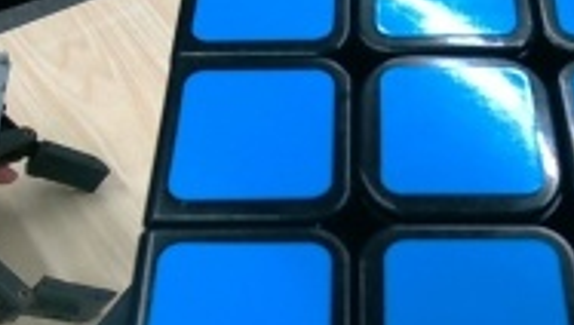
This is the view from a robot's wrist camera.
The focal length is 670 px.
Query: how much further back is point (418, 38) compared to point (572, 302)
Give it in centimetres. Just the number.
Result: 2.1
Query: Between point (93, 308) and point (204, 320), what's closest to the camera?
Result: point (204, 320)
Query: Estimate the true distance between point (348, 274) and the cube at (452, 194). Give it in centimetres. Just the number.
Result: 1.4
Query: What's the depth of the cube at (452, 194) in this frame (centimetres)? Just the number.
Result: 7.0
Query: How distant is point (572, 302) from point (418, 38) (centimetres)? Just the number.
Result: 3.8
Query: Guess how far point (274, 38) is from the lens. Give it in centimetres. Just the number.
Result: 8.5
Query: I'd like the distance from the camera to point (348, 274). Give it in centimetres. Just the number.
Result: 6.7
